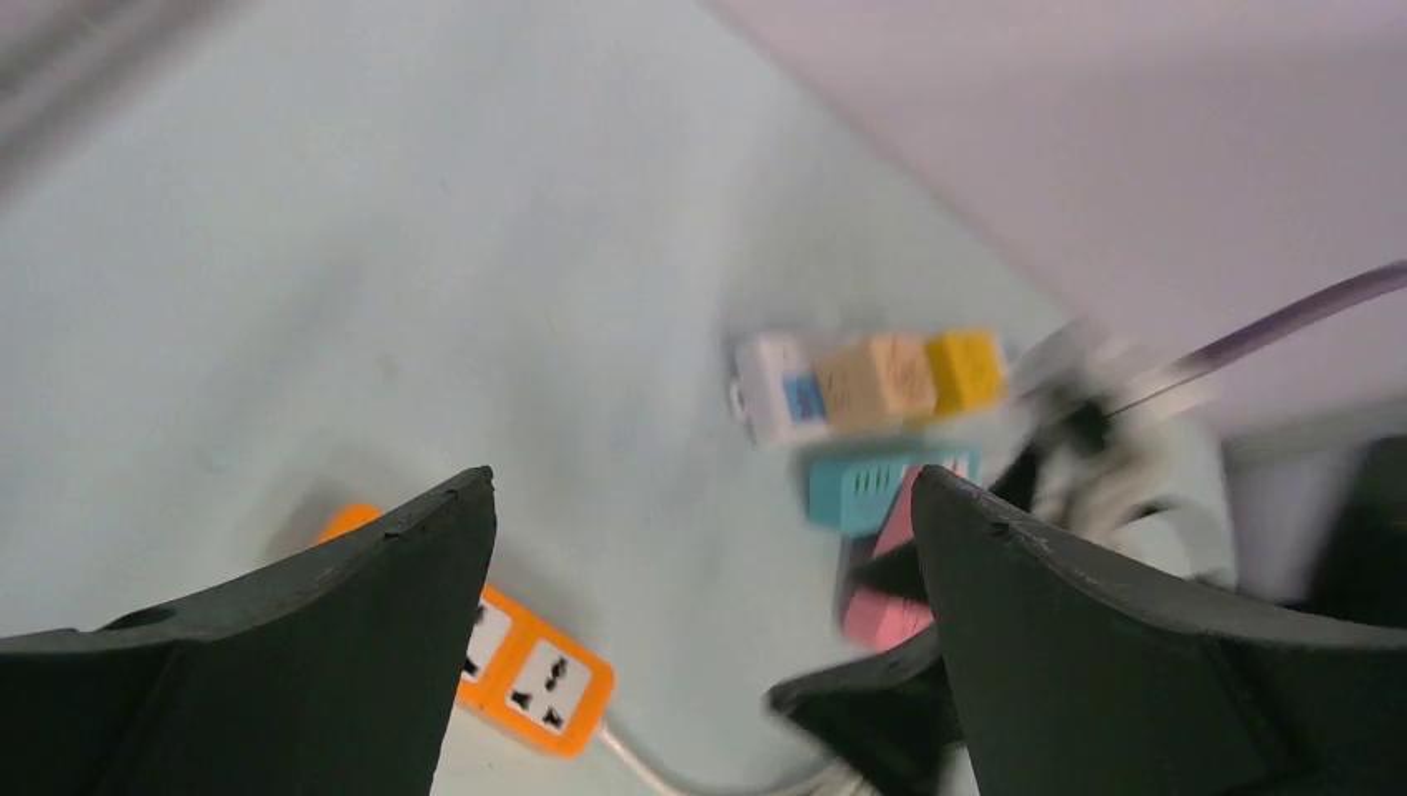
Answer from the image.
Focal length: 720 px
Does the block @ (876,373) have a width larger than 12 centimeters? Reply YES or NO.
NO
